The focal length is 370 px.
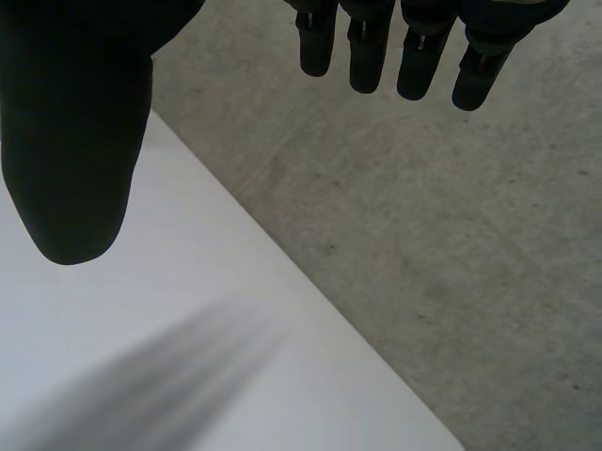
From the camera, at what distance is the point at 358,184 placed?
2.199ft

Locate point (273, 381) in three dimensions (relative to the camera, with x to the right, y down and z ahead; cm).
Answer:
(-2.8, 18.3, 42.6)

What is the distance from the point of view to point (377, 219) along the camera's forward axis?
665 mm

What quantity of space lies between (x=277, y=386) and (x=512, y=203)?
0.457 m

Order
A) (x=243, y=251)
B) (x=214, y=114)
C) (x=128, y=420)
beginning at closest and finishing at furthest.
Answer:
(x=128, y=420) → (x=243, y=251) → (x=214, y=114)

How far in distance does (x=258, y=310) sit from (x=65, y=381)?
0.269 m

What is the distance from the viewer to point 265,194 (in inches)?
28.97

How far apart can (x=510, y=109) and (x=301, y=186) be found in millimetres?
368

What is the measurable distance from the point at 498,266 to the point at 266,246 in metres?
0.396

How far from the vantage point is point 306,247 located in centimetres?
71.7

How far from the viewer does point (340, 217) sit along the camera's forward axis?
0.687 meters

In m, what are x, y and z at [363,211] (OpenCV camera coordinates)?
(0.119, -0.019, 0.672)

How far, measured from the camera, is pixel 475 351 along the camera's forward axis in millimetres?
629

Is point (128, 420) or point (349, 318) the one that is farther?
point (349, 318)

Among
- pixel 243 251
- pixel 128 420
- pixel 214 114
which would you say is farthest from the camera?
pixel 214 114

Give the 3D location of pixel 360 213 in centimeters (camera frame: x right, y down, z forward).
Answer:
(11.4, -1.6, 67.4)

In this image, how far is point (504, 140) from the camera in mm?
583

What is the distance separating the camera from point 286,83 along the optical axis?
0.698 m

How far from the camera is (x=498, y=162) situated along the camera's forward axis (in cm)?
58.9

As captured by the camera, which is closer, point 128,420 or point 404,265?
point 128,420

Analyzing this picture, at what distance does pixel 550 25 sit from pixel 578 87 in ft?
0.333

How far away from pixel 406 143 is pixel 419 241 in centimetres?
17.2

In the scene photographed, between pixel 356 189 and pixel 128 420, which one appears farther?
pixel 356 189
